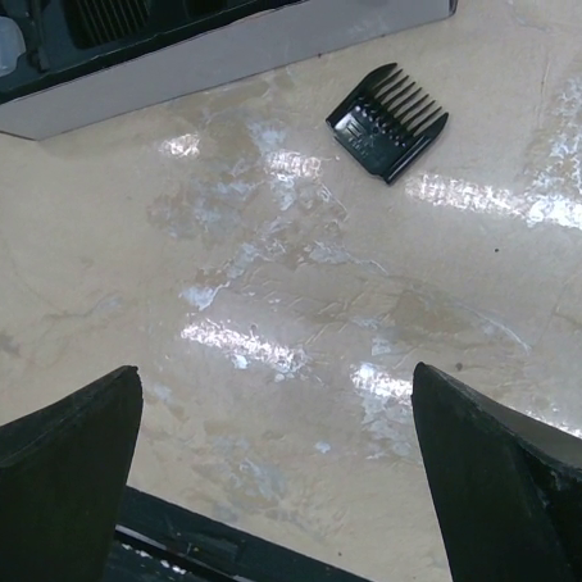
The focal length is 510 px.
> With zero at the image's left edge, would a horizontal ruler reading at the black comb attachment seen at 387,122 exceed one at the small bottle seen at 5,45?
yes
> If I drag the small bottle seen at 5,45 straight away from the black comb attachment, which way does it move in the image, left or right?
left
